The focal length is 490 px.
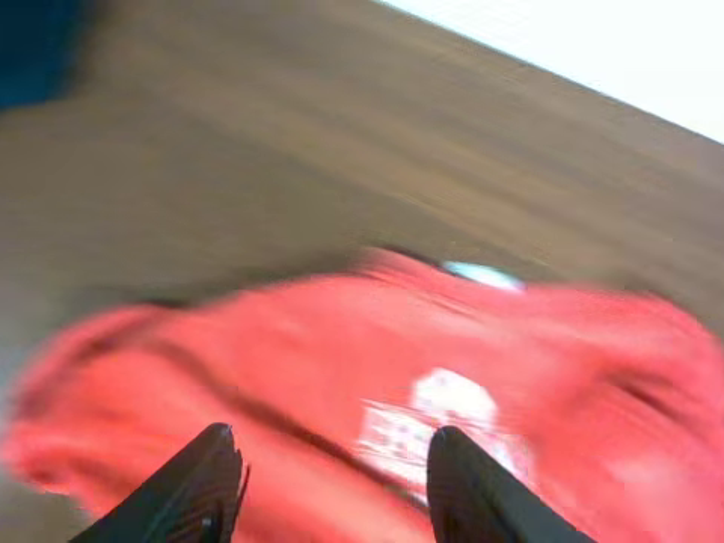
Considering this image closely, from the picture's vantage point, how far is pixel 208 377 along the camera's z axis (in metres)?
0.31

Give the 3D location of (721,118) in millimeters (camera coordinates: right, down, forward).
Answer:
(256, -109, 363)

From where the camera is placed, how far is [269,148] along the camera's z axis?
36.9cm

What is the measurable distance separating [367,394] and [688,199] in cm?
27.9

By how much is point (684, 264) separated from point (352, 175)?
0.816ft

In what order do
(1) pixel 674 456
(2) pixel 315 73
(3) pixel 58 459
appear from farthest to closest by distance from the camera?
(2) pixel 315 73 > (1) pixel 674 456 > (3) pixel 58 459

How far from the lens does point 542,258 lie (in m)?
0.36

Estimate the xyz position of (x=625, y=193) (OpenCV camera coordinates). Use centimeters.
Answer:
(19.5, -5.8, 37.5)

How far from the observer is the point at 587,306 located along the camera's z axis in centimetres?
34.9

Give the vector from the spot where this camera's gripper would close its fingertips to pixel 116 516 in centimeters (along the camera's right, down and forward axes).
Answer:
(-2.3, -0.5, -3.8)

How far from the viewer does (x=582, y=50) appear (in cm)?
36.0

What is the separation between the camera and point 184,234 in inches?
13.85

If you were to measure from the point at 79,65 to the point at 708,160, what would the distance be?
1.620 ft

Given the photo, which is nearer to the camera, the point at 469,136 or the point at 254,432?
the point at 254,432

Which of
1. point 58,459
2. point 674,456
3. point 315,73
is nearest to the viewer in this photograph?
point 58,459

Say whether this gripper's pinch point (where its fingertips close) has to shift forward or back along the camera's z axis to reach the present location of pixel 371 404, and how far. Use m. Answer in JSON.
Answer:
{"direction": "forward", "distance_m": 0.224}

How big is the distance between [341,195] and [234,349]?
0.14m

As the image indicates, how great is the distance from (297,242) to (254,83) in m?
0.13

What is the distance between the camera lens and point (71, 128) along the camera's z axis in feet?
1.19

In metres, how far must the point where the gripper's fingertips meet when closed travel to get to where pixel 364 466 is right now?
0.23

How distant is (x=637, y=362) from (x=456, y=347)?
122 mm

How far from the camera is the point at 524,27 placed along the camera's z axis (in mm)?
363

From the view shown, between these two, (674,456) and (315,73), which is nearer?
(674,456)

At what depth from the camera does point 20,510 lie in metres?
0.31

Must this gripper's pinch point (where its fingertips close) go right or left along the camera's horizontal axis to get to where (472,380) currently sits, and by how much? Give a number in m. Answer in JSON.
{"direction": "right", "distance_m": 0.079}

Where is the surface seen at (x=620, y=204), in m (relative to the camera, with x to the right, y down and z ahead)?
(0.191, -0.050, 0.373)

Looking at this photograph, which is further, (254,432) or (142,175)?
(142,175)
